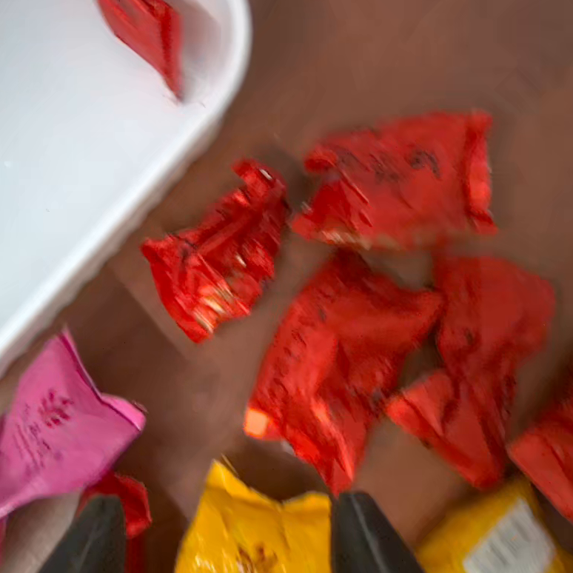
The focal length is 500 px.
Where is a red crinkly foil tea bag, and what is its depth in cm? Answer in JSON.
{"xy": [357, 322], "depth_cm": 21.2}
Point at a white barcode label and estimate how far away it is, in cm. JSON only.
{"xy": [510, 560], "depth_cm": 19.3}
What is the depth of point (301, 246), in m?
0.246
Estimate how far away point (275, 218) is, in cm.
23.2
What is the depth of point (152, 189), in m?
0.205
